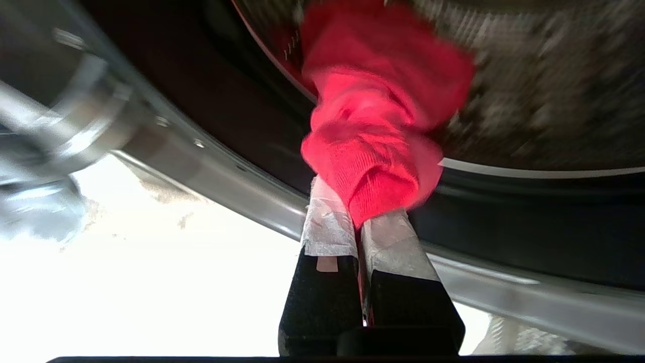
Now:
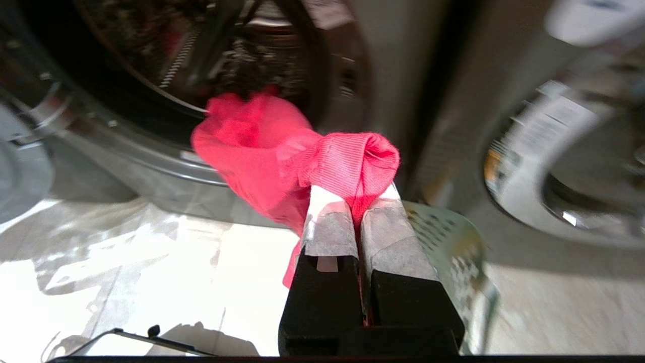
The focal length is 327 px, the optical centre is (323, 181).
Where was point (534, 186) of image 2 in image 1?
out of view
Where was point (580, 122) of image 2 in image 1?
out of view
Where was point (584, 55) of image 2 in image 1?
out of view
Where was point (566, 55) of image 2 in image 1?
out of view
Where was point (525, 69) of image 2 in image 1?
out of view
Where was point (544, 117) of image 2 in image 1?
out of view
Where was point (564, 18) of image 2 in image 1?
out of view
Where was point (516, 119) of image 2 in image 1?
out of view
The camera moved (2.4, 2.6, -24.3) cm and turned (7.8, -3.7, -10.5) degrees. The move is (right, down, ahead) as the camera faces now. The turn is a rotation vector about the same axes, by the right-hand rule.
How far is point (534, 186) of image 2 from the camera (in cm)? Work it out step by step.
In image 1: out of view, so can't triangulate
Estimated depth ~ 53.4 cm
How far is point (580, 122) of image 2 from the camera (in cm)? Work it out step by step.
In image 1: out of view, so can't triangulate
Estimated depth ~ 40.5 cm
